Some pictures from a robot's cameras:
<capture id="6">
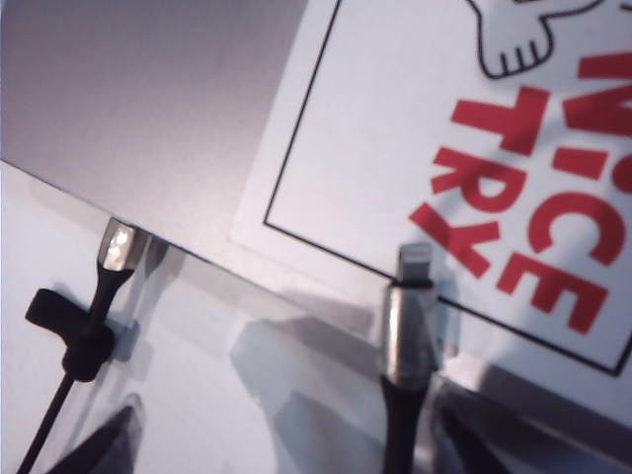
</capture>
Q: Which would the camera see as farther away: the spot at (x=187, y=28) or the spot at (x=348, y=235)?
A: The spot at (x=187, y=28), I'd say.
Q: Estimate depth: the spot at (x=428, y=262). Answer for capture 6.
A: Estimated at 8.1 centimetres.
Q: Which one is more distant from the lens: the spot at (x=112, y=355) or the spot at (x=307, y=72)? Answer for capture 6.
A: The more distant is the spot at (x=112, y=355).
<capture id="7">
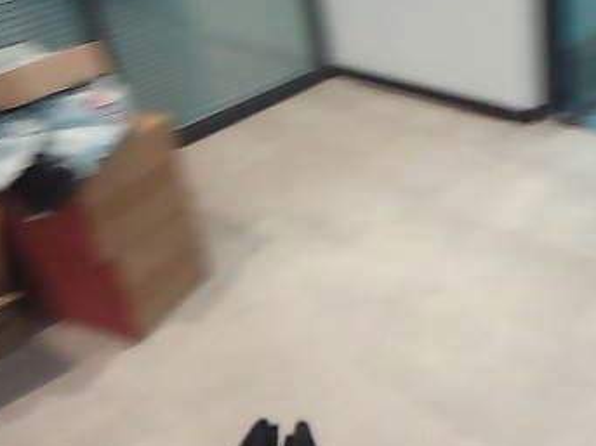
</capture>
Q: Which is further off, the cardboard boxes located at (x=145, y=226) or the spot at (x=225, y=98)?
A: the spot at (x=225, y=98)
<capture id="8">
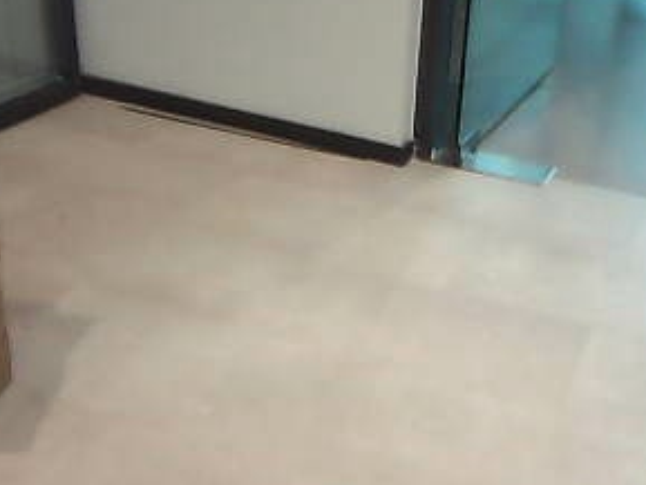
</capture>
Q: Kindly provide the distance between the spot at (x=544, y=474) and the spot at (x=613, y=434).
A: I'd say 16.7 centimetres.
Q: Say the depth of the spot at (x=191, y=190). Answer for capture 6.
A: Approximately 11.8 centimetres.
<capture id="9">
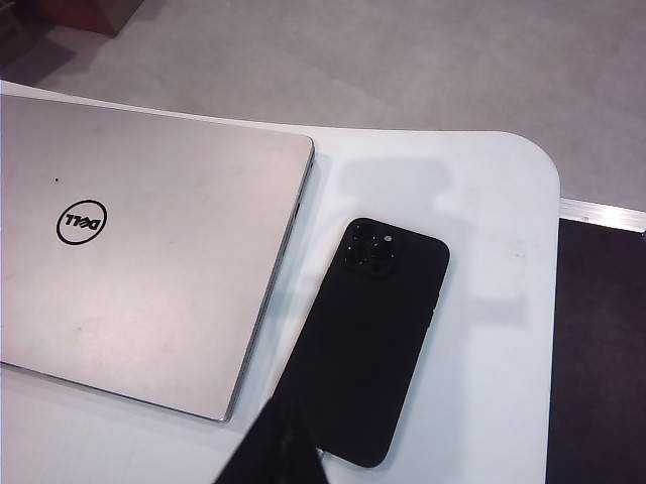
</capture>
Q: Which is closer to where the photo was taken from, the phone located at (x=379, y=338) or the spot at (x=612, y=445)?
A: The phone located at (x=379, y=338) is closest.
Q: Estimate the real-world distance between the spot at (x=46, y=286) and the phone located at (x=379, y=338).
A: Approximately 24.6 centimetres.
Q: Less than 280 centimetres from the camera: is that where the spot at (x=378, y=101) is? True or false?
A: True.
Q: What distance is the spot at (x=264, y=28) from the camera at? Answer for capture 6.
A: It's roughly 11.2 centimetres from the lens.
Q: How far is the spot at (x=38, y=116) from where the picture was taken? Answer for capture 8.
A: About 279.3 centimetres from the camera.
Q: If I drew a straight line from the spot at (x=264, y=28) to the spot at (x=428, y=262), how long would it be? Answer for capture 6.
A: About 7.3 centimetres, straight-line.
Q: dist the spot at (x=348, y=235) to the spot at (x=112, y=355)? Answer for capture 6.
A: Best guess: 10.7 centimetres.
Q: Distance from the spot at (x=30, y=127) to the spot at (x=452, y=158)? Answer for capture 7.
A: It's about 129.4 centimetres.
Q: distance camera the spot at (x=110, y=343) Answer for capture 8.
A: I'd estimate 183.2 centimetres.
